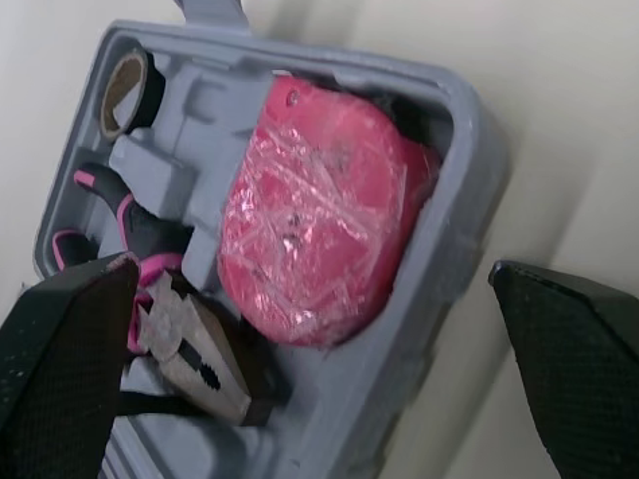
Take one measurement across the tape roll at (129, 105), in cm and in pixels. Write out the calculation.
Real size ≈ 3.7 cm
Opposite edges: (119, 137), (147, 51)
Size in the image = √((147 − 119)² + (137 − 51)²) = 90 px
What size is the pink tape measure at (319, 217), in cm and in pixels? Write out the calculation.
Real size ≈ 5.7 cm
Opposite edges: (271, 339), (366, 101)
Size in the image = √((366 − 271)² + (339 − 101)²) = 256 px
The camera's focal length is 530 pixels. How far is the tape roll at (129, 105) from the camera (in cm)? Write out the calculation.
Distance from the camera = focal length × real size ÷ size in the image = 530 × 3.7 ÷ 90 = 21.8 cm
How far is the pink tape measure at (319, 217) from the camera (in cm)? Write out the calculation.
Distance from the camera = focal length × real size ÷ size in the image = 530 × 5.7 ÷ 256 = 11.8 cm
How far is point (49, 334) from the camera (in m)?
0.064
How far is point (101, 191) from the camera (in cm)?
21.3
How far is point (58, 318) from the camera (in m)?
0.067
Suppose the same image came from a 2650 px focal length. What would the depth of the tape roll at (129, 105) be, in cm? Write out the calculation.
Distance from the camera = focal length × real size ÷ size in the image = 2650 × 3.7 ÷ 90 = 108.9 cm
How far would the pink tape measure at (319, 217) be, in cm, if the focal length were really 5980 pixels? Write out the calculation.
Distance from the camera = focal length × real size ÷ size in the image = 5980 × 5.7 ÷ 256 = 133.1 cm
